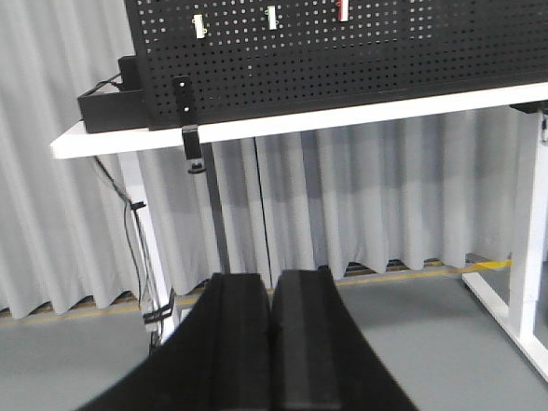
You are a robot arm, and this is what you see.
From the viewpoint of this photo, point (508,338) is 1.5 metres away.
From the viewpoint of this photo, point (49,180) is 1.6 metres away.
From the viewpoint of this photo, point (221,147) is 1.6 metres away.
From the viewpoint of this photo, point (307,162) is 1.6 metres away.
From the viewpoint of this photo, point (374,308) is 1.7 metres away.
